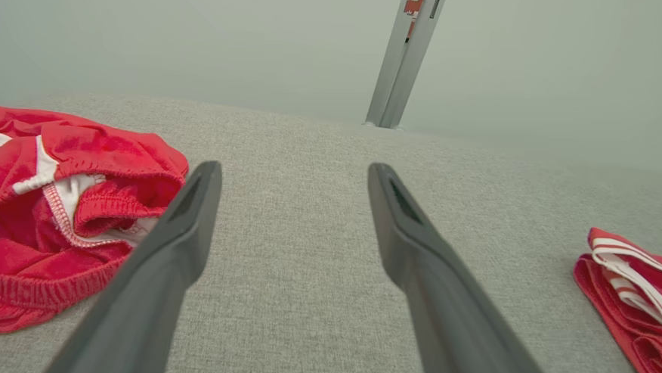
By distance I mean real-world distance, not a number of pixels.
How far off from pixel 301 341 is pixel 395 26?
2.031 ft

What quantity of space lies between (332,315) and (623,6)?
0.822 metres

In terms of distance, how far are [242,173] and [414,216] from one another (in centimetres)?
24.2

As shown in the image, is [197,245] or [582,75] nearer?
[197,245]

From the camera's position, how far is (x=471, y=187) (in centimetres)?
38.1

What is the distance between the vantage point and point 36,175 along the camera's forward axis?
0.184 metres

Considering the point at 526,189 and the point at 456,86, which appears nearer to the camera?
the point at 526,189

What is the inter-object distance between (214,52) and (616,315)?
66.2 centimetres

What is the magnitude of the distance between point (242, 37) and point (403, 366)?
61.4cm

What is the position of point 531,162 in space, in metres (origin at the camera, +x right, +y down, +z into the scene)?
(0.242, -0.031, 0.478)

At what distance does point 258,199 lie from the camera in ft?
0.949

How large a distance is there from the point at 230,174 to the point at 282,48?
44.5 centimetres

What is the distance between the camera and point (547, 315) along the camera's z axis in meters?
0.267

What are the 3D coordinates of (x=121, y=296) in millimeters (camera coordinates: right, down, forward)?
(-38, 20, 63)

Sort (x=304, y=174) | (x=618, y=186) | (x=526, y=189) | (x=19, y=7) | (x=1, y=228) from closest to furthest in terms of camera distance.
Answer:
(x=1, y=228), (x=304, y=174), (x=526, y=189), (x=618, y=186), (x=19, y=7)

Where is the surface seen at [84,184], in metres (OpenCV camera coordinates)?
(-0.143, -0.001, 0.198)

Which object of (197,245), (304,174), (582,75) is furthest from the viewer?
(582,75)

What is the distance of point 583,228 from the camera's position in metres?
0.364

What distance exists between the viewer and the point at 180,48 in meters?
0.651

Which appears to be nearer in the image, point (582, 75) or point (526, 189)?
point (526, 189)

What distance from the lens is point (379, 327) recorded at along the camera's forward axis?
22.8cm

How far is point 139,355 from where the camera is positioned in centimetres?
6.0

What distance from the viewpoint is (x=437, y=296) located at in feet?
0.242
